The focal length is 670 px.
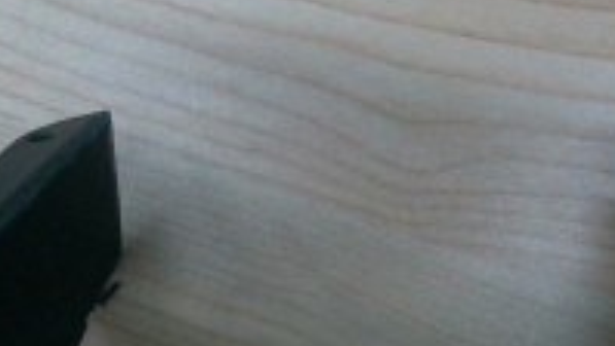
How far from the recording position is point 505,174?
0.106 metres

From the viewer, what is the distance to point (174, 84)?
11.5cm

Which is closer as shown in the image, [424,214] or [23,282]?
[23,282]

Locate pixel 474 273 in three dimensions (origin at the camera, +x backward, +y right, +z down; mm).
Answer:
(-100, 25, 15)

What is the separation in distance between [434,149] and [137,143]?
0.048m

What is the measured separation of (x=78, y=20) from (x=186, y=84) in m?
0.025

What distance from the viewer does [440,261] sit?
0.332 feet

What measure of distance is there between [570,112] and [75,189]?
78 millimetres

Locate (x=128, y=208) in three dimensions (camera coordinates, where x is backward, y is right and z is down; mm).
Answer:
(-107, -28, 5)

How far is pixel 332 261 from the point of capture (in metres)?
0.102

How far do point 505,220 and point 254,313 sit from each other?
40 millimetres

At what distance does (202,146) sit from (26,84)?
3.4 cm

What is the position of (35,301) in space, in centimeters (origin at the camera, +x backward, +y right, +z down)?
(-6.9, -2.7, 1.3)

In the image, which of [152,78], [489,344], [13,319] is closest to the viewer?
[13,319]

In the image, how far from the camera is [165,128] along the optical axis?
11.2cm

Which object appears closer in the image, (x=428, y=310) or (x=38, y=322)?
(x=38, y=322)

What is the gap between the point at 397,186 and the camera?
0.348 ft

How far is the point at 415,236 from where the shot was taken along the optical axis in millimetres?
103

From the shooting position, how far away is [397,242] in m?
0.102

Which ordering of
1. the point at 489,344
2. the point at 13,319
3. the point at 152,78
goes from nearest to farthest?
the point at 13,319 < the point at 489,344 < the point at 152,78

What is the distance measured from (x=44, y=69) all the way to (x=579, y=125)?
92 mm

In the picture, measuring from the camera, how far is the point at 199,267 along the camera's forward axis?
0.335 ft

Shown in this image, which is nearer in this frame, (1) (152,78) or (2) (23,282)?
(2) (23,282)
